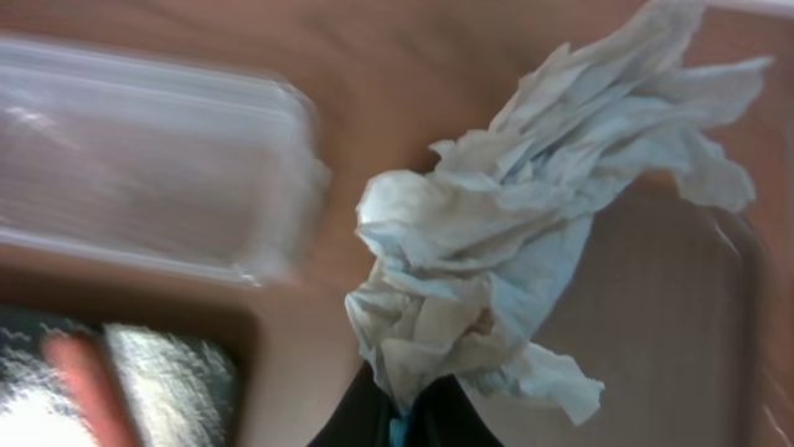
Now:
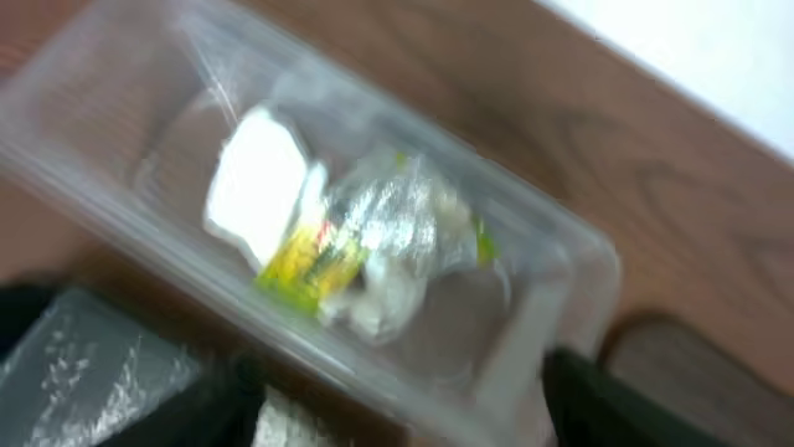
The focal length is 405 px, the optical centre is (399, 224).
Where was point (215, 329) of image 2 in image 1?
[76, 293]
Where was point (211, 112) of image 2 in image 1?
[20, 132]
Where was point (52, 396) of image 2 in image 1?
out of view
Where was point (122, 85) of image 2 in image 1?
out of view
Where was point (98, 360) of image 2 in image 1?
out of view
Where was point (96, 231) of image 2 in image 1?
out of view
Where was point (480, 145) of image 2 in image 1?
[251, 70]
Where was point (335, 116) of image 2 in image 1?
[105, 92]
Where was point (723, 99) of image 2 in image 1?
out of view
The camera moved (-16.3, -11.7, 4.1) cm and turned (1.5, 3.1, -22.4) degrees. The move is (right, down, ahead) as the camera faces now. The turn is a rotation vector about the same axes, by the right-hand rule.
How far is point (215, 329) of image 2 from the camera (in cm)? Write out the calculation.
Match in image 1: (76, 293)
Lens distortion: small
With the camera's turn undone = (76, 293) rotated by (-1.5, -3.1, 22.4) degrees = (34, 168)
Shift in x = 34 − 215 = -181 px
Pixels from centre = 34 − 399 = -365 px
Depth = (focal length × move right − pixels from centre × move ahead) / shift = (405 × (-16.3) − (-365) × 4.1) / (-181) = (-6601.5 − (-1496.5)) / (-181) = -5105 / (-181) = 28.2 cm
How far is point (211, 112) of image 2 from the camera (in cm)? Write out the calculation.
Match in image 1: (20, 132)
Lens distortion: small
With the camera's turn undone = (20, 132) rotated by (-1.5, -3.1, 22.4) degrees = (47, -8)
Shift in x = 47 − 211 = -164 px
Pixels from centre = 47 − 399 = -352 px
Depth = (focal length × move right − pixels from centre × move ahead) / shift = (405 × (-16.3) − (-352) × 4.1) / (-164) = (-6601.5 − (-1443.2)) / (-164) = -5158.3 / (-164) = 31.5 cm
